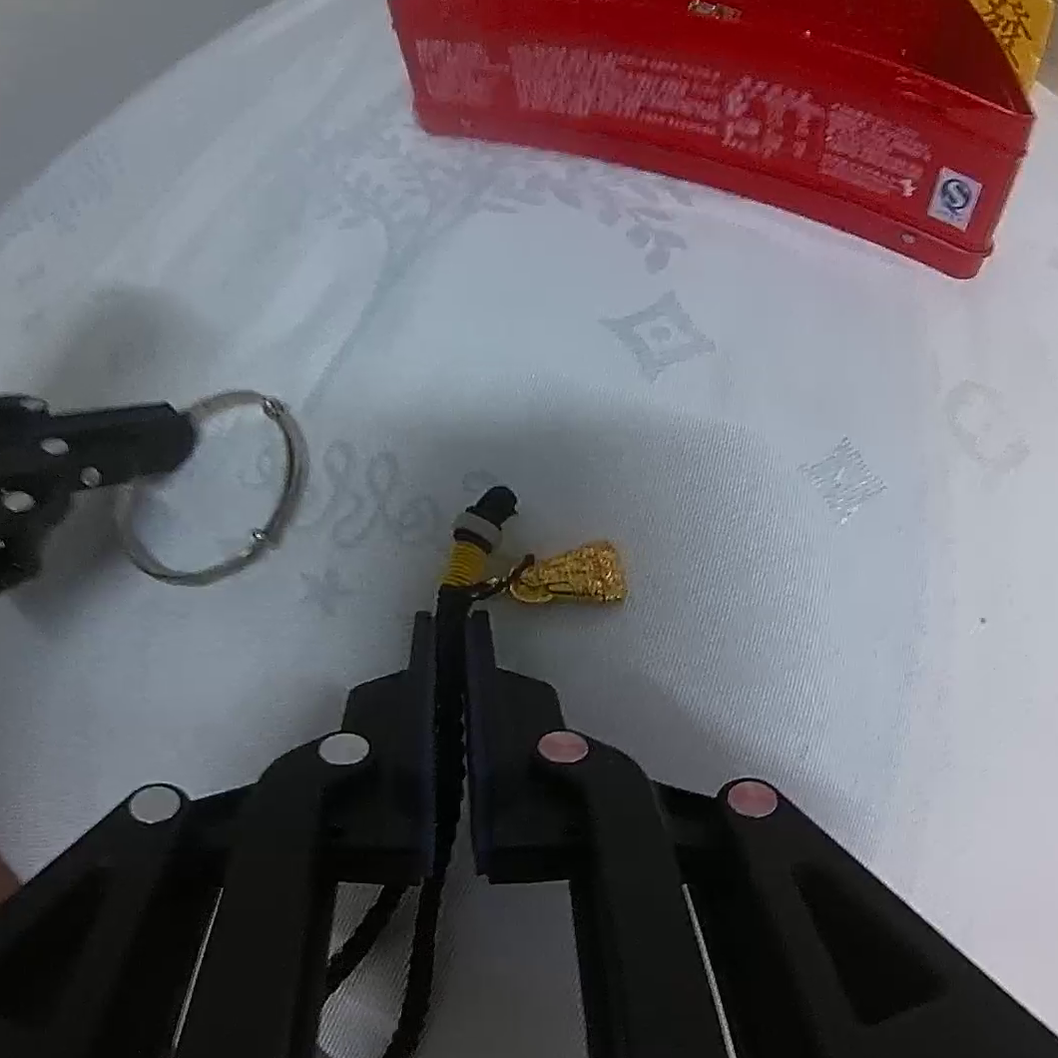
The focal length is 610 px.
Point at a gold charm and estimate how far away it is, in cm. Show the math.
Location: (589, 573)
Endpoints: (515, 572), (623, 571)
Span in the image = sqrt((623 - 515)^2 + (572 - 571)^2) = 108 px
True span ≈ 2.4 cm
Distance = focal length * true span / span in the image = 610 * 2.4 / 108 = 13.6 cm
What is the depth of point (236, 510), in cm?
16.2
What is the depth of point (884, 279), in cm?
15.5
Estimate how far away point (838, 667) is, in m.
0.11
